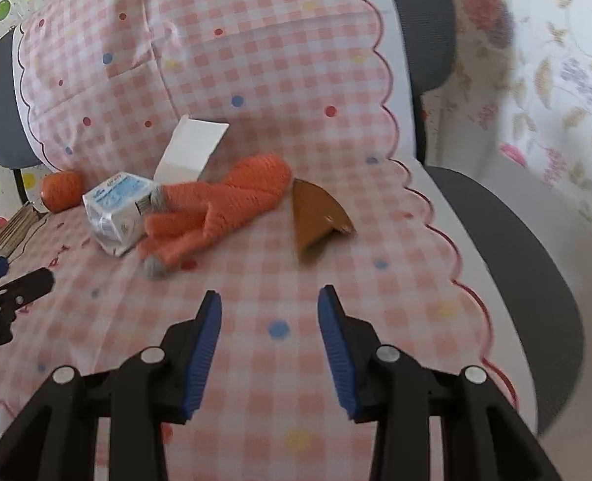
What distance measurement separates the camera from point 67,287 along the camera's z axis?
0.748ft

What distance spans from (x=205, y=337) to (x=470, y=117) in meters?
0.660

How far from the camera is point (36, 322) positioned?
198 millimetres

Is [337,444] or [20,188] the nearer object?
[337,444]

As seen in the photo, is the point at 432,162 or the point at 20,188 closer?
the point at 20,188

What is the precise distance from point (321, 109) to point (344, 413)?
0.328m

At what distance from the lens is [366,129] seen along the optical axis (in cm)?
36.1

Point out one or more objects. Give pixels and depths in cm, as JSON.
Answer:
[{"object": "brown scrap", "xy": [318, 223], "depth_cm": 26.5}]

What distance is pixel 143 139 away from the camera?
1.179ft

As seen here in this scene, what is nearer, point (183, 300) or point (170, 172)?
point (183, 300)

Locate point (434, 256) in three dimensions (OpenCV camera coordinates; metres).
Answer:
(0.117, 0.015, 0.237)

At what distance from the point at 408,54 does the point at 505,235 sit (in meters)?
0.234

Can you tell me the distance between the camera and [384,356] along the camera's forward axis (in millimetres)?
77

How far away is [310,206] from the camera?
29.3 cm

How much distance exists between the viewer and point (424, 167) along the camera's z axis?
348 mm

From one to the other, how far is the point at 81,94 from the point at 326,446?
46.9 centimetres

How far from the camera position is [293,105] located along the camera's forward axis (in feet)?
1.145

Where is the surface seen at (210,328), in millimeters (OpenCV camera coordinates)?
(-29, 31, 98)
